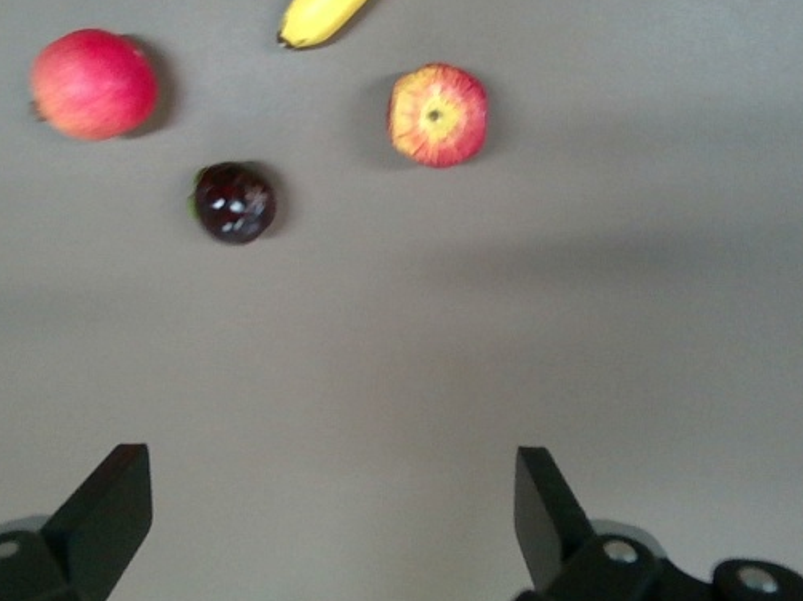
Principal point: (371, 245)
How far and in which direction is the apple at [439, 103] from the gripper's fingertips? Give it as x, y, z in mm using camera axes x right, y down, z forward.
[54, -154, 238]
